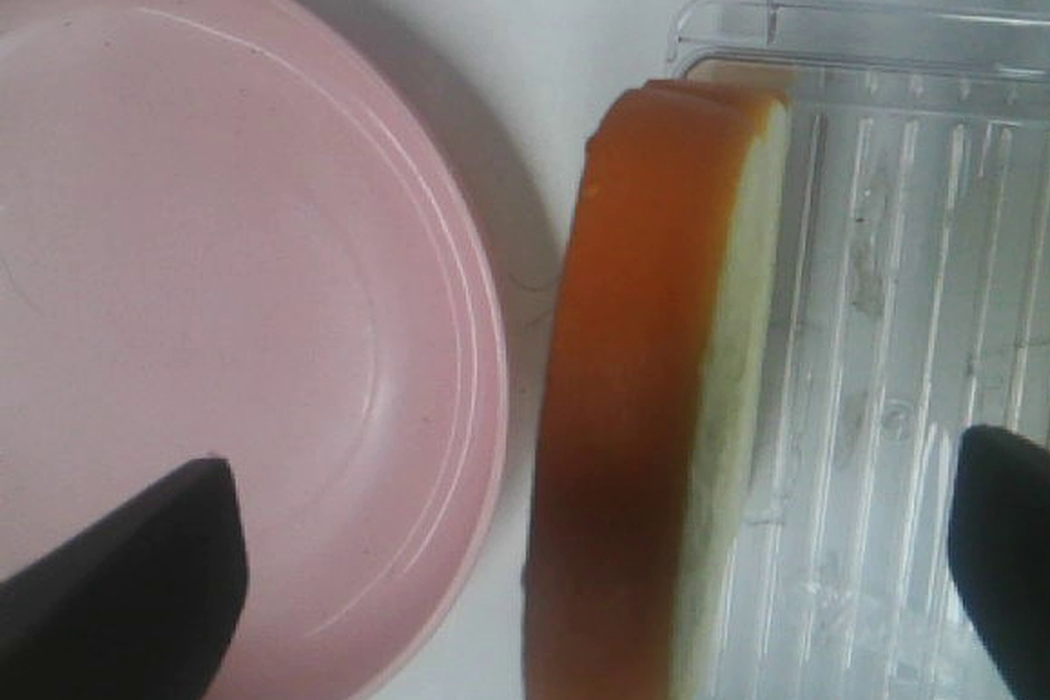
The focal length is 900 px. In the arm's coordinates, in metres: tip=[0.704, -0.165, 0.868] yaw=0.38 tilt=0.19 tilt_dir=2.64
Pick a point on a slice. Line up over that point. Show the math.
Slice: at (662, 312)
Spot straight below the gripper: (581, 508)
Error right in the picture ≈ 0.010 m
Error up in the picture ≈ 0.030 m
Picture right, in the arm's axes = (cos(yaw), sin(yaw)) = (cos(0.38), sin(0.38)) = (0.929, 0.371)
Picture up, in the arm's axes = (-sin(yaw), cos(yaw)) = (-0.371, 0.929)
Move = error right × picture right + error up × picture up = 0.010 × (0.929, 0.371) + 0.030 × (-0.371, 0.929) = (-0.002, 0.032) m
New position = tip + move = (0.704, -0.165) + (-0.002, 0.032) = (0.702, -0.133) m
Distance to move = √((-0.002)² + 0.032²) = 0.032 m
Lined up already (within 0.02 m)? 0.032 ≥ 0.02, so no
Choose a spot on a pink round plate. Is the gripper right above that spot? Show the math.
Pink round plate: at (243, 267)
Spot straight below the gripper: (581, 508)
Error right in the picture ≈ -0.104 m
Error up in the picture ≈ 0.003 m
Picture right, in the arm's axes = (cos(yaw), sin(yaw)) = (cos(0.38), sin(0.38)) = (0.929, 0.371)
Picture up, in the arm's axes = (-sin(yaw), cos(yaw)) = (-0.371, 0.929)
Move = error right × picture right + error up × picture up = -0.104 × (0.929, 0.371) + 0.003 × (-0.371, 0.929) = (-0.098, -0.036) m
New position = tip + move = (0.704, -0.165) + (-0.098, -0.036) = (0.606, -0.201) m
Distance to move = √((-0.098)² + (-0.036)²) = 0.104 m
Lined up (within 0.02 m)? 0.104 ≥ 0.02, so no
